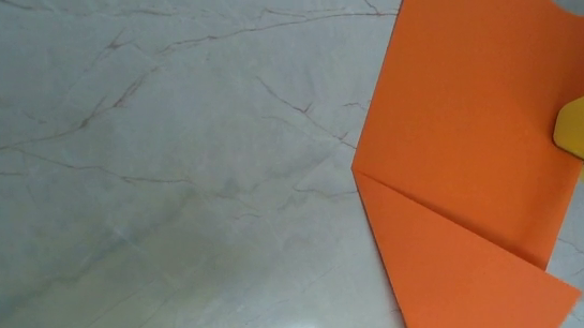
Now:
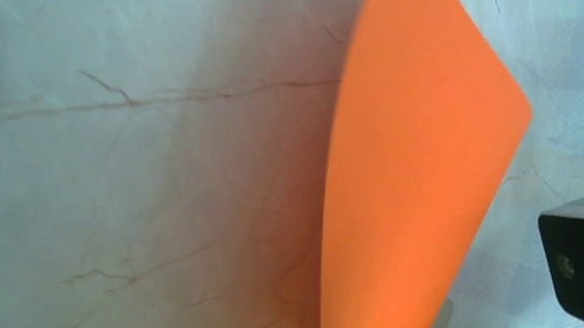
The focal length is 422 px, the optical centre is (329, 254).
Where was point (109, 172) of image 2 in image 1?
[367, 49]
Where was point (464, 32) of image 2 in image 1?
out of view
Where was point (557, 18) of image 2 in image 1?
out of view
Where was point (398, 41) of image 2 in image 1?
out of view
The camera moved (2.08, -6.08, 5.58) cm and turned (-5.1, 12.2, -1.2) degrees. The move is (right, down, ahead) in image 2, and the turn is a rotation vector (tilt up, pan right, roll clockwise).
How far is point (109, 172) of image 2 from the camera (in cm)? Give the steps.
Same point in image 1: (367, 49)
Lens distortion: small
Corrected for the turn = (367, 49) rotated by (5.1, -12.2, 1.2) degrees = (281, 0)
Disparity in x = 281 - 109 = 172 px
Pixels from centre = 281 - 329 = -48 px
Depth = (focal length * move right - pixels from centre * move ahead) / disparity = (422 * 2.08 - (-48) * 5.58) / 172 = (877.76 - (-267.84)) / 172 = 1145.6 / 172 = 6.7 cm
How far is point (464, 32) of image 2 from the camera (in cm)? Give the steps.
Same point in image 1: out of view, so can't triangulate
Depth: about 11.9 cm
